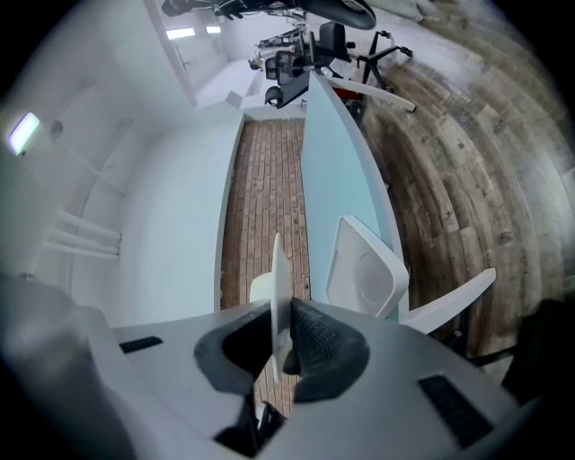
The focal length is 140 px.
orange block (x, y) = not visible
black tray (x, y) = not in view
